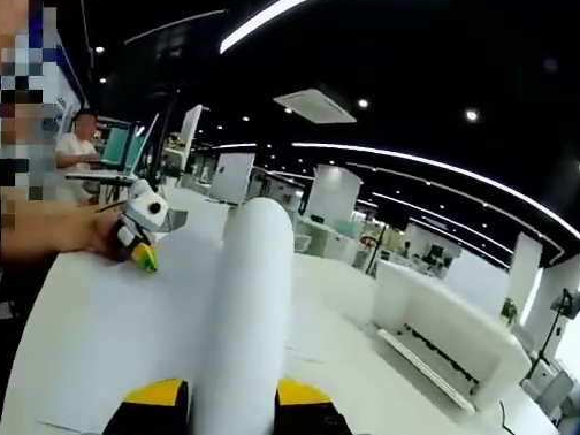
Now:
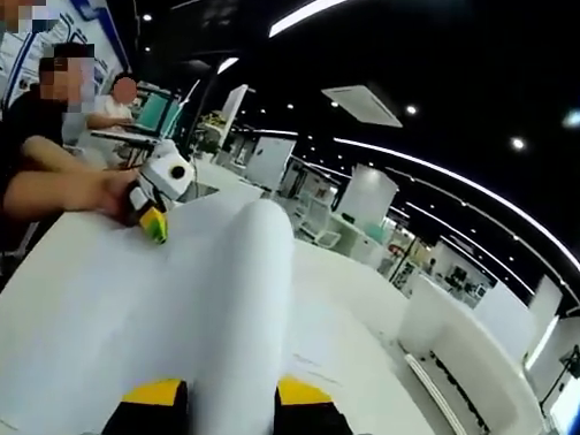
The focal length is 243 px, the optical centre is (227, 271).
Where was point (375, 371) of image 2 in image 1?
[352, 348]
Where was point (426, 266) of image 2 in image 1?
[401, 250]
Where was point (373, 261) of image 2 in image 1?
[347, 256]
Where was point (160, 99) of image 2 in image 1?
[121, 131]
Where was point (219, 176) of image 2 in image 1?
[186, 199]
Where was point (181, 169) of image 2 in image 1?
[157, 205]
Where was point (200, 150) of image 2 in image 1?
[164, 175]
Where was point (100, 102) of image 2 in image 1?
[64, 141]
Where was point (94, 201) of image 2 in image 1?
[85, 242]
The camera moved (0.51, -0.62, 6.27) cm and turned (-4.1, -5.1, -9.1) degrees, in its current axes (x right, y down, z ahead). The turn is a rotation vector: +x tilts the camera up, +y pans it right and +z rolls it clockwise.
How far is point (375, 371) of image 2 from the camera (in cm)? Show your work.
Match in image 1: (352, 348)
Lens distortion: too large to triangulate
Depth by eye ≈ 29.0 cm
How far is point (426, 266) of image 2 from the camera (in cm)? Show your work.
Match in image 1: (401, 250)
Lens distortion: too large to triangulate
Depth by eye ≈ 411.6 cm
